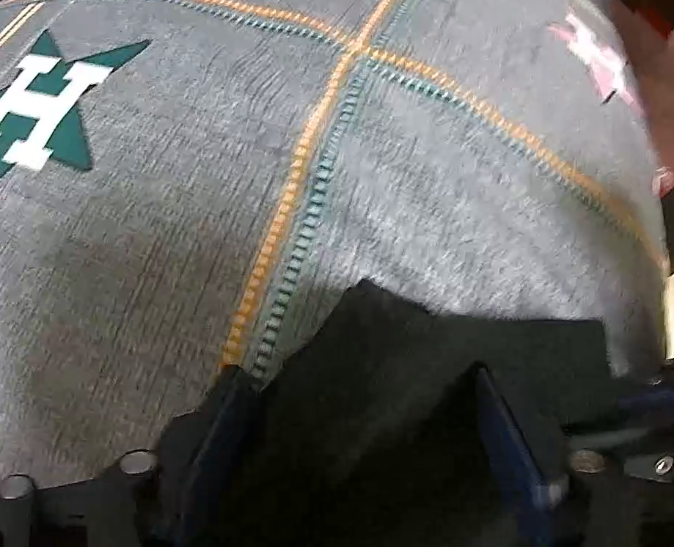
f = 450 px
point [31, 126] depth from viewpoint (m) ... 0.150
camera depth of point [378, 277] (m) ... 0.145
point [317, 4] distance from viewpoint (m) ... 0.196
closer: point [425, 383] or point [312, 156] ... point [425, 383]
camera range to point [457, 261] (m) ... 0.153
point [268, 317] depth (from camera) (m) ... 0.135
